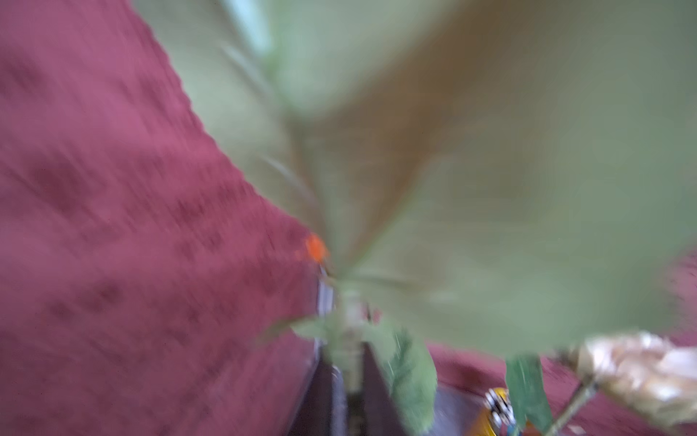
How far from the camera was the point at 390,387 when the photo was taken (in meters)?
0.182

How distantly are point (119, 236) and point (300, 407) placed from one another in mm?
117

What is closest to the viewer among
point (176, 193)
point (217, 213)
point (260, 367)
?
point (176, 193)

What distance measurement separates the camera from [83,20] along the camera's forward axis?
9.1 centimetres

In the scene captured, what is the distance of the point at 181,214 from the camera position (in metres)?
0.148

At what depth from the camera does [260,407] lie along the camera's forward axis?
324 millimetres

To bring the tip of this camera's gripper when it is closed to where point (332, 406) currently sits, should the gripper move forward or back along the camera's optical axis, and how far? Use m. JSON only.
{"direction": "back", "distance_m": 0.027}

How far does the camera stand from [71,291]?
10.4 centimetres

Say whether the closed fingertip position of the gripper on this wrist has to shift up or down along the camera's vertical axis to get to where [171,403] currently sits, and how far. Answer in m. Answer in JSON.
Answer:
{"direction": "down", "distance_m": 0.072}

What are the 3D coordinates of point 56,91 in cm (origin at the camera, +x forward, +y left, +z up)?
(8.8, 10.4, 4.2)

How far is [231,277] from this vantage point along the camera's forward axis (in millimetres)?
208

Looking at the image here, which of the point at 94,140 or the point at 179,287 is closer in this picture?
the point at 94,140

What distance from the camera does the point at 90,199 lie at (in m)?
0.104

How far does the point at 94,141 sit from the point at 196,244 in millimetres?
79

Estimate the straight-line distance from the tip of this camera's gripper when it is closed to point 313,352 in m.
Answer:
0.540

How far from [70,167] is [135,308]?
75 mm

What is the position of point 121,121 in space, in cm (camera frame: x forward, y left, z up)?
(10.9, 10.0, 4.0)

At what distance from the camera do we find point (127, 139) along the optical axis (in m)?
0.112

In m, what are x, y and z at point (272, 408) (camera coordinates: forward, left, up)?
(0.372, 0.111, -0.274)

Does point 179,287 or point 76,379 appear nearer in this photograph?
point 76,379

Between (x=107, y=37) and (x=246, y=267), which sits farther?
(x=246, y=267)

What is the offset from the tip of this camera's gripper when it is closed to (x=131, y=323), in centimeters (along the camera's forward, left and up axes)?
(3.7, 11.6, -0.4)

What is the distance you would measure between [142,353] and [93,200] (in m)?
0.089

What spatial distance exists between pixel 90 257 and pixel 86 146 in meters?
0.045

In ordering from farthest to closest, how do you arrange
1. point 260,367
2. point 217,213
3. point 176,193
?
1. point 260,367
2. point 217,213
3. point 176,193

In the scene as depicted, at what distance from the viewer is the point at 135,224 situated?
4.87 inches

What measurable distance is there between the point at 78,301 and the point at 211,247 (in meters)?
0.075
